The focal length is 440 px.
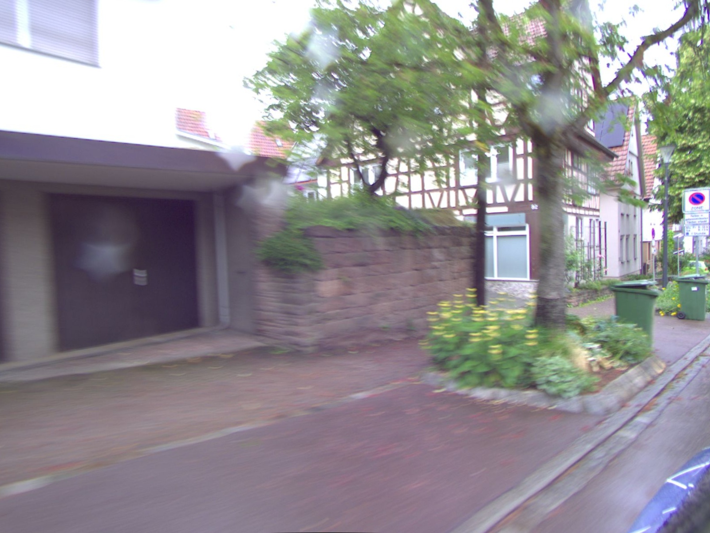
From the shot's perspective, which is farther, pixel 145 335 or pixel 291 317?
pixel 145 335

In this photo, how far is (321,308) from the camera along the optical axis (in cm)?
665

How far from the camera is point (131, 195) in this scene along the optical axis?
7135 millimetres

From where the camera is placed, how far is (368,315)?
23.9 feet

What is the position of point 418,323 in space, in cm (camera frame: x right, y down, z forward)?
(116, 100, 822)

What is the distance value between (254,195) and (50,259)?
3134 millimetres

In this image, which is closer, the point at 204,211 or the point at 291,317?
the point at 291,317

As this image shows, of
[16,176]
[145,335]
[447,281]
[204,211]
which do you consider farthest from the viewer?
[447,281]

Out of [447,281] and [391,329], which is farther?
[447,281]

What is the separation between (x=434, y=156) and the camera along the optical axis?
424 centimetres

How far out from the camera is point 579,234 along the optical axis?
695 inches

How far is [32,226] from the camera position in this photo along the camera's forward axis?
608 cm

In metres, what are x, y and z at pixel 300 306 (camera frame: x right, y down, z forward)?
(-0.80, 0.56, 6.43)

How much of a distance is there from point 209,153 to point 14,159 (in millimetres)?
2314

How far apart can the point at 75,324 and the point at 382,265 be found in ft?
16.2

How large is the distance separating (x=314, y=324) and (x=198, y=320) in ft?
9.08

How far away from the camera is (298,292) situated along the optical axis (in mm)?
6433

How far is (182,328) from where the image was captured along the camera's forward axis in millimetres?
7834

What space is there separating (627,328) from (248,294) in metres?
5.70

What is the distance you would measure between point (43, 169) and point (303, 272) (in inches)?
146

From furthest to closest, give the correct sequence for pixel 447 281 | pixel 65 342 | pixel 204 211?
pixel 447 281
pixel 204 211
pixel 65 342

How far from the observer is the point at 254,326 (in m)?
7.44

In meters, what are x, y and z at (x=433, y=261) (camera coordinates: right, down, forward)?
(1.48, -0.09, 8.45)
